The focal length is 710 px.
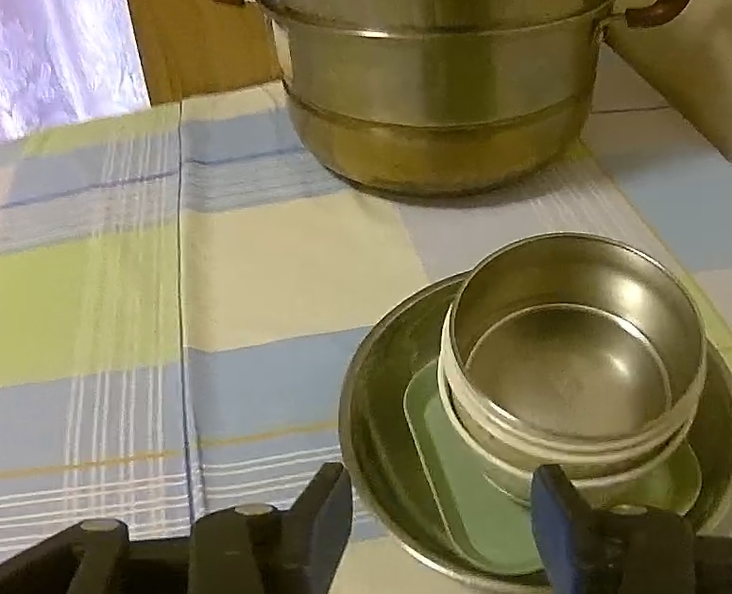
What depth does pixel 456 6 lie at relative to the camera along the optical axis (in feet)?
1.37

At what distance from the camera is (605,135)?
0.60 m

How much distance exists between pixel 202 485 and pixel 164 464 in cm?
3.1

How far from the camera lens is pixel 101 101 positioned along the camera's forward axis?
158.9 cm

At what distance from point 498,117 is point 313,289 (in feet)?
0.58

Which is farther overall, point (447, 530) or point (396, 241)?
point (396, 241)

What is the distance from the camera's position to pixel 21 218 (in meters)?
0.58

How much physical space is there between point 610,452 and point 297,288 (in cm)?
27.1

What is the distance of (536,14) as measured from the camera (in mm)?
429

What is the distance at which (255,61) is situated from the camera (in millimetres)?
692

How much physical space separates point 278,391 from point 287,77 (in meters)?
0.25

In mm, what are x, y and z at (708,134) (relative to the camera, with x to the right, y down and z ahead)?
(323, -157, 601)

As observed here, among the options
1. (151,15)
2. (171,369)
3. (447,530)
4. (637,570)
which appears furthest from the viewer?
(151,15)

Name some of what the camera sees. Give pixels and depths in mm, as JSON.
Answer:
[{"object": "wide shallow steel plate", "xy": [383, 466], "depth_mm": 353}, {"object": "green rectangular dish", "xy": [463, 494], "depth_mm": 356}, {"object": "checked tablecloth", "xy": [38, 324], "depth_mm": 481}, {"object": "shiny round steel bowl", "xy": [571, 357], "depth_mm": 342}]

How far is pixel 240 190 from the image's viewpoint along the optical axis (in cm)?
57.6

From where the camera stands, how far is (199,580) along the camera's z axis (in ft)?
0.27

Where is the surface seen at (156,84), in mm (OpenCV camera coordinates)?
(-222, -220, 690)

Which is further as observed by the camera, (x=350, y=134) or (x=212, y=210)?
(x=212, y=210)
